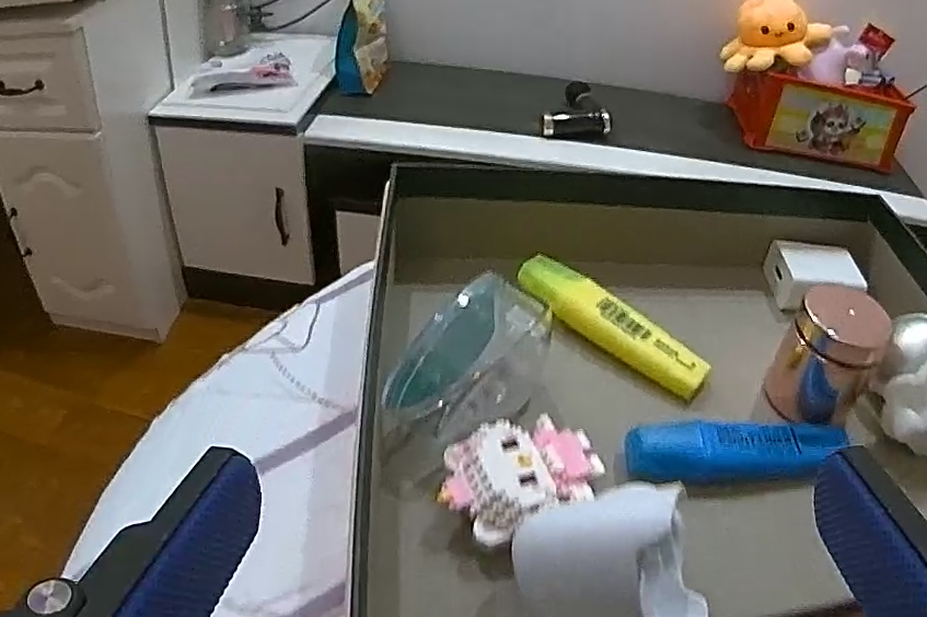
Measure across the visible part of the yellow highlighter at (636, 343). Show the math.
Real size ≈ 10.3 cm
Edges: (521, 264), (702, 389)
Size in the image = √((702 − 521)² + (389 − 264)²) = 220 px
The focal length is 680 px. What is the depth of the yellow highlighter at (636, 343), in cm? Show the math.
Distance = focal length × real size / size in the image = 680 × 10.3 / 220 = 31.8 cm
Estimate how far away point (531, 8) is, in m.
1.284
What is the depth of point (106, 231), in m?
1.005
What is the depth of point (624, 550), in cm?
17.1
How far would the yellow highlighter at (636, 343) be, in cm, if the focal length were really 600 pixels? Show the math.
Distance = focal length × real size / size in the image = 600 × 10.3 / 220 = 28.1 cm
